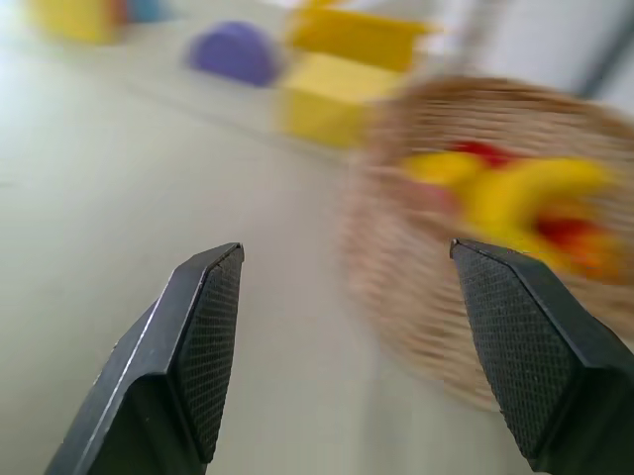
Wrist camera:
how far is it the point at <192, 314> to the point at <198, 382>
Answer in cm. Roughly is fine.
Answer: Roughly 1 cm.
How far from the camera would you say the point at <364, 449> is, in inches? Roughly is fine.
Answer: Roughly 7 in.
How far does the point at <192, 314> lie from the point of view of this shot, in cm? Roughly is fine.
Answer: Roughly 7 cm.
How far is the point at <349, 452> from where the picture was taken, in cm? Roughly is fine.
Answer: Roughly 17 cm.
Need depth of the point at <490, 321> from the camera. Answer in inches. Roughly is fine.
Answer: Roughly 3 in.
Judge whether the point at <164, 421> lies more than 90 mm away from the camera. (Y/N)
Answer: N.
